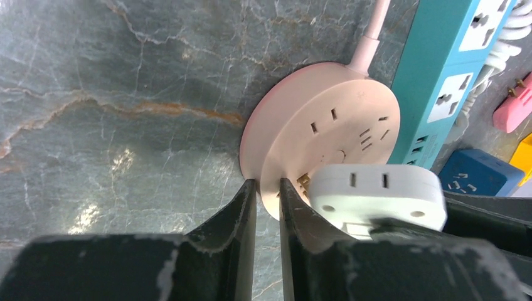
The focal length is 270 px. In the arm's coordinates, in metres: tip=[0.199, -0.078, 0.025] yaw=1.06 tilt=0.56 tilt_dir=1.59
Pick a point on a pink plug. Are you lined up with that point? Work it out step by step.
Pink plug: at (512, 112)
Going straight down, the gripper lands at: (266, 185)
Offset right in the image ≈ 0.325 m
Offset up in the image ≈ -0.042 m, ignoring height (the point only appears above the landing spot because of the viewpoint)
Image right, in the arm's axes = (cos(yaw), sin(yaw)) = (cos(1.06), sin(1.06)) = (0.489, 0.872)
Image up, in the arm's axes = (-sin(yaw), cos(yaw)) = (-0.872, 0.489)
Move = offset right × image right + offset up × image up = 0.325 × (0.489, 0.872) + (-0.042) × (-0.872, 0.489) = (0.196, 0.263) m
Goal = tip + move = (0.199, -0.078) + (0.196, 0.263) = (0.395, 0.185) m
Length of the move = √(0.196² + 0.263²) = 0.328 m
Lined up (within 0.02 m)? 0.328 ≥ 0.02, so no
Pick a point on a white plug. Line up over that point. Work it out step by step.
White plug: at (361, 194)
Going straight down, the gripper lands at: (266, 185)
Offset right in the image ≈ 0.019 m
Offset up in the image ≈ 0.024 m, ignoring height (the point only appears below the landing spot because of the viewpoint)
Image right, in the arm's axes = (cos(yaw), sin(yaw)) = (cos(1.06), sin(1.06)) = (0.489, 0.872)
Image up, in the arm's axes = (-sin(yaw), cos(yaw)) = (-0.872, 0.489)
Move = offset right × image right + offset up × image up = 0.019 × (0.489, 0.872) + 0.024 × (-0.872, 0.489) = (-0.012, 0.028) m
Goal = tip + move = (0.199, -0.078) + (-0.012, 0.028) = (0.187, -0.050) m
Length of the move = √((-0.012)² + 0.028²) = 0.030 m
Already lined up (within 0.02 m)? 0.030 ≥ 0.02, so no
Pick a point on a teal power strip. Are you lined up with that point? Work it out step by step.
Teal power strip: at (457, 25)
Going straight down, the gripper lands at: (266, 185)
Offset right in the image ≈ 0.119 m
Offset up in the image ≈ 0.071 m
Image right, in the arm's axes = (cos(yaw), sin(yaw)) = (cos(1.06), sin(1.06)) = (0.489, 0.872)
Image up, in the arm's axes = (-sin(yaw), cos(yaw)) = (-0.872, 0.489)
Move = offset right × image right + offset up × image up = 0.119 × (0.489, 0.872) + 0.071 × (-0.872, 0.489) = (-0.004, 0.138) m
Goal = tip + move = (0.199, -0.078) + (-0.004, 0.138) = (0.195, 0.060) m
Length of the move = √((-0.004)² + 0.138²) = 0.138 m
Lined up (within 0.02 m)? 0.138 ≥ 0.02, so no
